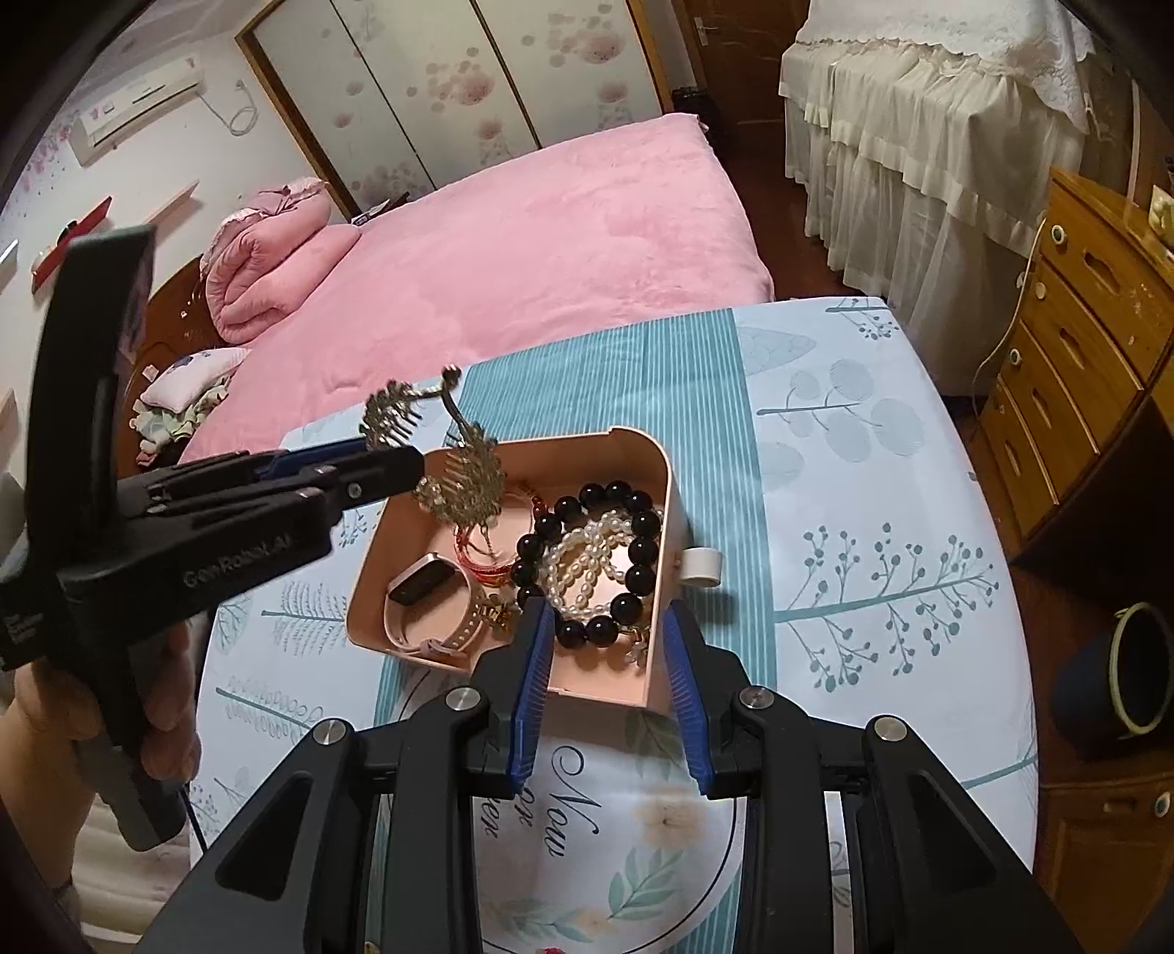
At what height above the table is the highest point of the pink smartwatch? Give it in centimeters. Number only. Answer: 2.6
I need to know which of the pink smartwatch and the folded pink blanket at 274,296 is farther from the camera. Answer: folded pink blanket
